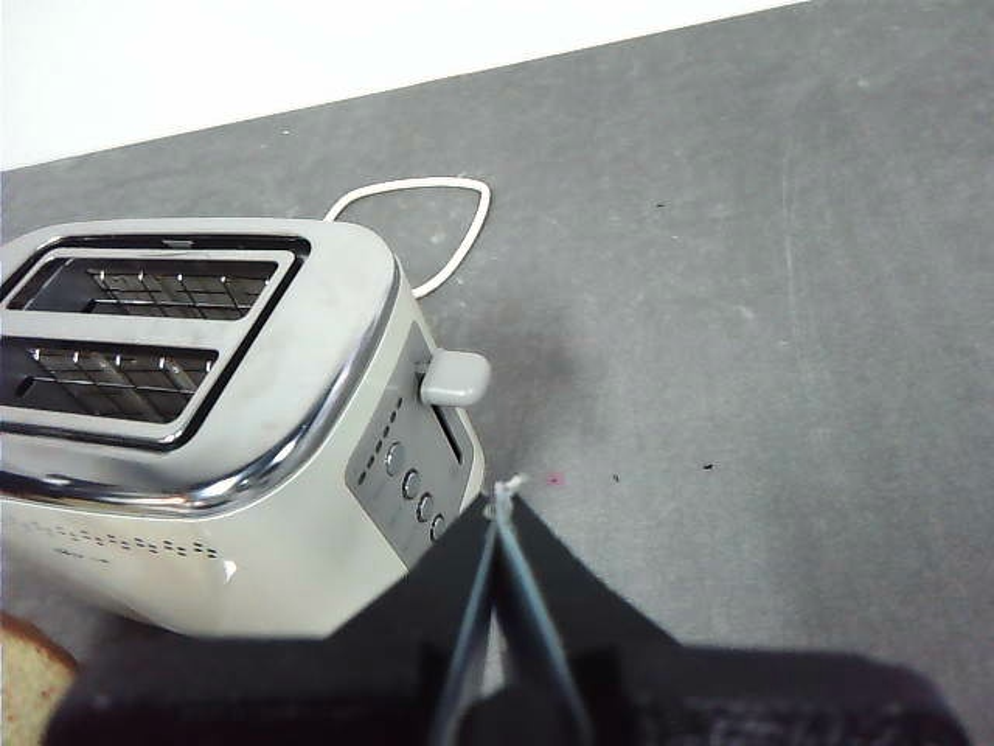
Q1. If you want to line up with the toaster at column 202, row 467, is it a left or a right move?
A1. Left

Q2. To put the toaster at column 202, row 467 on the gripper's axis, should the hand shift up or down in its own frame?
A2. Down

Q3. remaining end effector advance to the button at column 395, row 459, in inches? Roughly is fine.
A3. Roughly 6 in

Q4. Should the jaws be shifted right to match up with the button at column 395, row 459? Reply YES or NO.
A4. NO

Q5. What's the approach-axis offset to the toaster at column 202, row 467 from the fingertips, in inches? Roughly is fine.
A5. Roughly 4 in

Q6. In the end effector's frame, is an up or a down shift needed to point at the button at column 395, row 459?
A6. Down

